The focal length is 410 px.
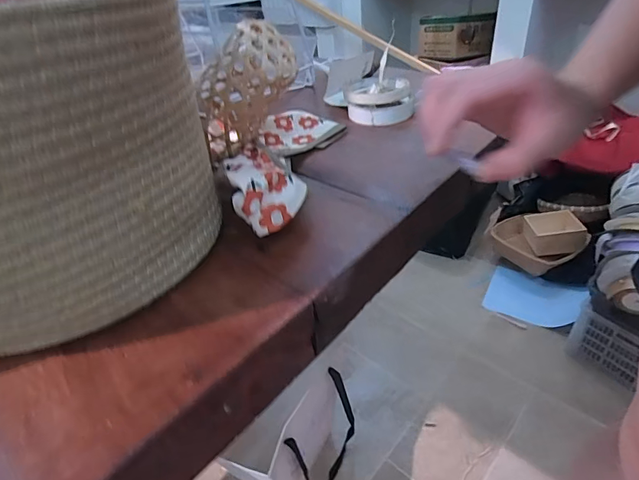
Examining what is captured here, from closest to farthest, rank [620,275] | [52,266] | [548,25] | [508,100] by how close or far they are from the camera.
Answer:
1. [52,266]
2. [508,100]
3. [620,275]
4. [548,25]

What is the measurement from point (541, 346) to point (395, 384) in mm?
448

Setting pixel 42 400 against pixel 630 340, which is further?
pixel 630 340

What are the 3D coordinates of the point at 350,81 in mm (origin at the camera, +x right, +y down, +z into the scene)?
(46, -236, 605)

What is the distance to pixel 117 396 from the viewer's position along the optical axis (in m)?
0.232

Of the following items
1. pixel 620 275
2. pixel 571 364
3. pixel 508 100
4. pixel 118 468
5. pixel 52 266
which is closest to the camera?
pixel 118 468

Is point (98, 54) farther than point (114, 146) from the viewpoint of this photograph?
No

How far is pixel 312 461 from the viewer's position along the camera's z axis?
975 millimetres

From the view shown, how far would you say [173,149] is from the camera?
0.914 ft

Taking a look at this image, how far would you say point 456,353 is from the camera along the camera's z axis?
3.968 ft

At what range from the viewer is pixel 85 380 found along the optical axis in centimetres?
24.2

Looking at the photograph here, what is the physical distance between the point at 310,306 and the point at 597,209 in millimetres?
1521

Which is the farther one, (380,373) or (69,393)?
(380,373)

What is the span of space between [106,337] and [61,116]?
0.459 ft

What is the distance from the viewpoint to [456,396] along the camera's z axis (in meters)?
1.104

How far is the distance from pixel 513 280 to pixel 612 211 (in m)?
0.376

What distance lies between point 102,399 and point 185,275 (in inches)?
3.84

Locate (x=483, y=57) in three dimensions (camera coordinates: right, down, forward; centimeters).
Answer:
(76.5, -84.8, 189.3)

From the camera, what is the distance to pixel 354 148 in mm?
483

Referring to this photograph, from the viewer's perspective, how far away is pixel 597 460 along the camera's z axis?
0.648 m

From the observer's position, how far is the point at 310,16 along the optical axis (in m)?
2.179

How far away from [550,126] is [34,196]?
0.309 metres

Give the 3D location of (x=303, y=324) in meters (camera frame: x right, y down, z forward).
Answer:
(-0.011, 0.058, 0.279)
